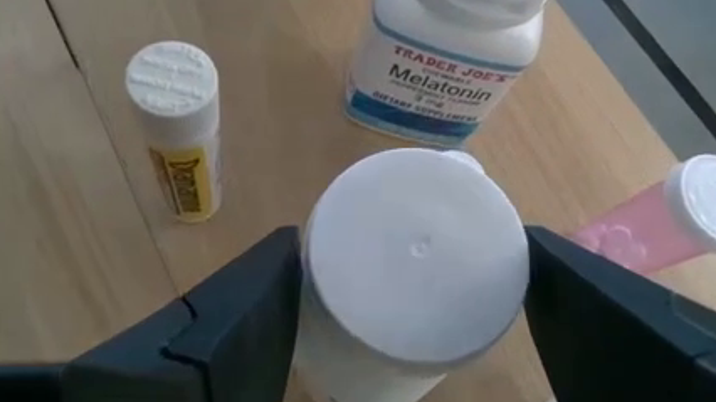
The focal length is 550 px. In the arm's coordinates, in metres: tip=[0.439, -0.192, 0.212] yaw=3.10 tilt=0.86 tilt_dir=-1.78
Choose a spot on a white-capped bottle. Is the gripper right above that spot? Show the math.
White-capped bottle: at (415, 271)
Going straight down, the gripper lands at: (418, 248)
Offset right in the image ≈ -0.006 m
Offset up in the image ≈ -0.009 m
Image right, in the arm's axes = (cos(yaw), sin(yaw)) = (cos(3.10), sin(3.10)) = (-0.999, 0.042)
Image up, in the arm's axes = (-sin(yaw), cos(yaw)) = (-0.042, -0.999)
Move = offset right × image right + offset up × image up = -0.006 × (-0.999, 0.042) + (-0.009) × (-0.042, -0.999) = (0.006, 0.009) m
Goal = tip + move = (0.439, -0.192) + (0.006, 0.009) = (0.445, -0.183) m
Distance to move = √(0.006² + 0.009²) = 0.011 m
Lined up (within 0.02 m)? 0.011 < 0.02, so yes
